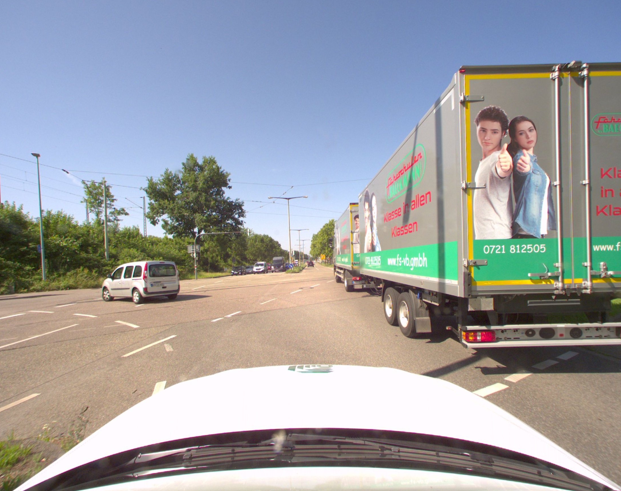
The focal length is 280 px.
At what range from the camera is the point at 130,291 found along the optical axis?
1148 cm

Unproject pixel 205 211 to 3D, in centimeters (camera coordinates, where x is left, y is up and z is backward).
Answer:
(1938, 612, -5090)

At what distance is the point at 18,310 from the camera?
11.8 metres

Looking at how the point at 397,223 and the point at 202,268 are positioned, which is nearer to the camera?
the point at 397,223

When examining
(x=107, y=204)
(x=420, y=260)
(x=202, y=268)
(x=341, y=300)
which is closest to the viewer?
(x=420, y=260)

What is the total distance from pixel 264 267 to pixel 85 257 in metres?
22.8

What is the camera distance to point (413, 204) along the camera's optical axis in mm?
4618

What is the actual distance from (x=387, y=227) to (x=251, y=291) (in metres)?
10.3

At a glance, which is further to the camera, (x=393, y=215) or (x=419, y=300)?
(x=393, y=215)

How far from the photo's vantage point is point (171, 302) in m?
11.6

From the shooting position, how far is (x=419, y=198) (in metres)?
4.37

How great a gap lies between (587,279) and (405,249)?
2337 millimetres

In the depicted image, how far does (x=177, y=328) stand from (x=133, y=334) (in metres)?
0.96

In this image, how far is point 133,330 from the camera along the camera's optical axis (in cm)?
688

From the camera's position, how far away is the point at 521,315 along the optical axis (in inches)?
202

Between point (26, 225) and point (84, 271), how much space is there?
585cm

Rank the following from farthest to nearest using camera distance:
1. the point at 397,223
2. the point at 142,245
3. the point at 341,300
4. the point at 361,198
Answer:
the point at 142,245 > the point at 341,300 > the point at 361,198 > the point at 397,223

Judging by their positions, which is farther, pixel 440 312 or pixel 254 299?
pixel 254 299

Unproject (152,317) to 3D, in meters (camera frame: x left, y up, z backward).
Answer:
(4.95, -2.23, -8.44)

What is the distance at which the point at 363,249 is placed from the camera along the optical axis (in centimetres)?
850

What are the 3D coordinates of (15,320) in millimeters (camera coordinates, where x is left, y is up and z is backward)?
(10190, -2560, -9259)

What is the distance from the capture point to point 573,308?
3222 millimetres

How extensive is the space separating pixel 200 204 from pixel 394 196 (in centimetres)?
4814
